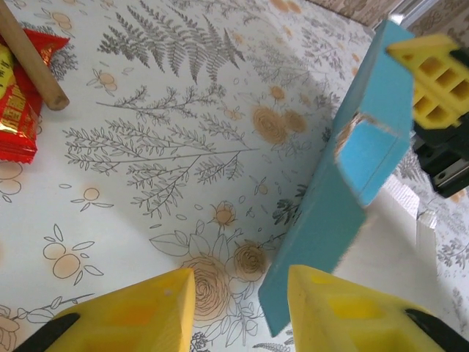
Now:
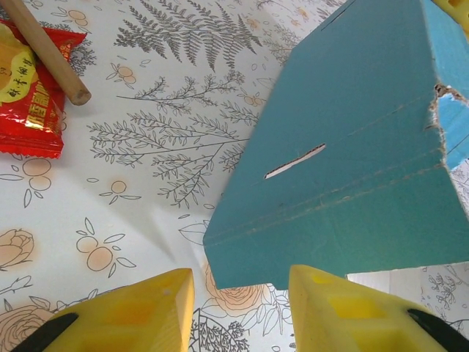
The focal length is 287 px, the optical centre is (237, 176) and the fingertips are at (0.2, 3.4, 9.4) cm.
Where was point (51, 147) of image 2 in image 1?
[24, 151]
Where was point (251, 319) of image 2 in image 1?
[215, 330]
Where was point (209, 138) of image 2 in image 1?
[186, 149]
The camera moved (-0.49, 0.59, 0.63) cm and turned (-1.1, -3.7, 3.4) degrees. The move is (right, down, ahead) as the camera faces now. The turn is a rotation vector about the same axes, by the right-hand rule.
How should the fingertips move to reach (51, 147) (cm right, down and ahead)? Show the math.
Same point in image 1: (24, 151)
Lens distortion: small, but the parallax is too slight for a reliable depth
Estimated depth ~ 14.6 cm
Right of the camera = (x - centre x) * depth / focal length = (51 - 237) * 14.6 / 287 = -9.5 cm
Down from the camera = (y - centre y) * depth / focal length = (147 - 176) * 14.6 / 287 = -1.5 cm
Offset = (right, down, depth) - fingertips = (-9.5, -1.5, 14.6) - (0.2, 3.4, 9.4) = (-9.7, -4.9, 5.2) cm
Between the fingers? no
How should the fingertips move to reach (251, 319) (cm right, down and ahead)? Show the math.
Same point in image 1: (215, 330)
Lens distortion: small
With the camera's turn undone = (215, 330) rotated by (1.1, 3.7, -3.4) degrees = (243, 323)
Parallax in x = 243 - 251 = -8 px, too small to triangulate
Estimated depth ~ 16.8 cm
Right of the camera = (x - centre x) * depth / focal length = (251 - 237) * 16.8 / 287 = 0.8 cm
Down from the camera = (y - centre y) * depth / focal length = (319 - 176) * 16.8 / 287 = 8.4 cm
Offset = (right, down, depth) - fingertips = (0.8, 8.4, 16.8) - (0.2, 3.4, 9.4) = (0.6, 5.0, 7.4) cm
Between the fingers? no
